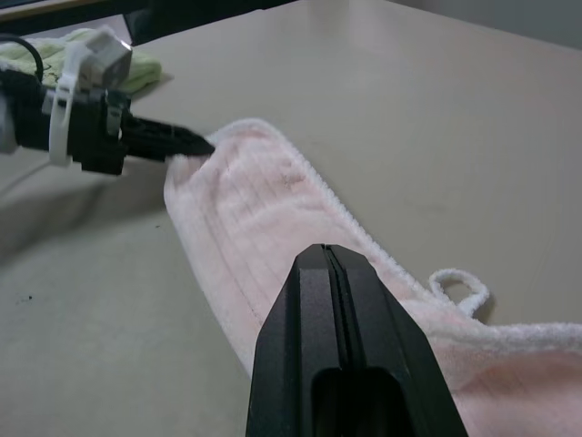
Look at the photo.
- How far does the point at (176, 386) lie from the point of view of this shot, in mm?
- Approx. 181 millimetres.
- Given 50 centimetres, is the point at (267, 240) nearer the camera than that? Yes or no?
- Yes.
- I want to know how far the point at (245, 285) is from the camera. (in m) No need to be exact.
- Approx. 0.21 metres.
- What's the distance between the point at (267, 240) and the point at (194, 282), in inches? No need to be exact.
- Approx. 2 inches.
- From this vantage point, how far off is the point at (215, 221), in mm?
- Approx. 248 millimetres.
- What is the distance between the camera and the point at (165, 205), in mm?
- Approx. 283 millimetres.
